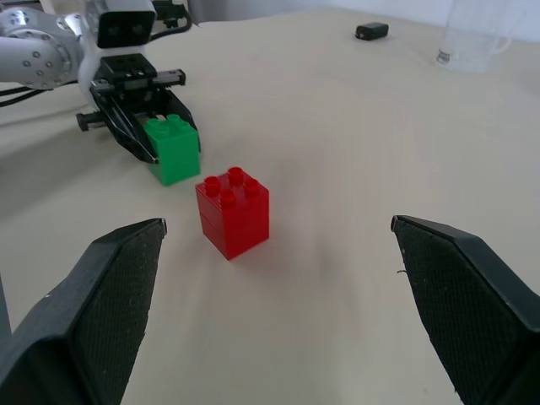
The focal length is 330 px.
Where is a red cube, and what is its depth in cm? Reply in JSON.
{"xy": [233, 202], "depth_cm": 18.1}
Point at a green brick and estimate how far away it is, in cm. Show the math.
Position in the image: (173, 138)
Opposite edges: (169, 116), (176, 181)
Size in the image = sqrt((176 - 169)^2 + (181 - 116)^2) = 65 px
True size ≈ 5.1 cm
Depth = focal length * true size / size in the image = 330 * 5.1 / 65 = 25.9 cm
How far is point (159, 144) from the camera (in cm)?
24.0
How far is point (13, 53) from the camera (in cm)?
27.8
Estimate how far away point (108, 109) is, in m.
0.27
